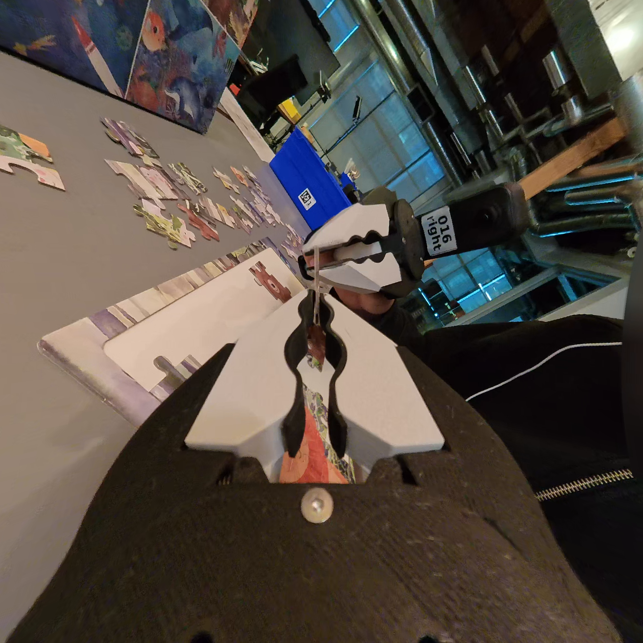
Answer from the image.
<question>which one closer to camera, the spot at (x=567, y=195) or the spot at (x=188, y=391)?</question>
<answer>The closer one is the spot at (x=188, y=391).</answer>
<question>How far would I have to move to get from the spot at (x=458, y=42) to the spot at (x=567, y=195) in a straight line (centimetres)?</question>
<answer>My estimate is 264.1 cm.</answer>
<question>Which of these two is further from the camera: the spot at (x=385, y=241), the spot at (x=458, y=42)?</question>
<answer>I think the spot at (x=458, y=42).</answer>
